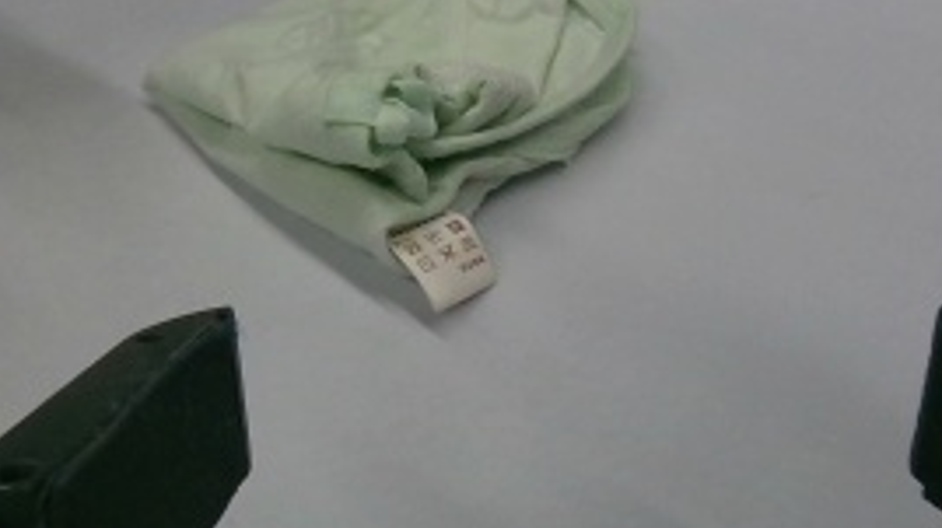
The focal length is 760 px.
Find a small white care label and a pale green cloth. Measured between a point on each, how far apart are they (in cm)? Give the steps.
Small white care label: pixel (439, 253), depth ≈ 17.0 cm
Pale green cloth: pixel (425, 78), depth ≈ 17.6 cm
Offset across the image ≈ 4.1 cm
Depth offset = 17.6 - 17.0 = 0.6 cm
Distance = sqrt(offset across the image^2 + depth offset^2) = sqrt(4.1^2 + 0.6^2) = 4.1 cm
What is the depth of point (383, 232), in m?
0.167
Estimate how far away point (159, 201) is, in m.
0.191
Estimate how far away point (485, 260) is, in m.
0.174
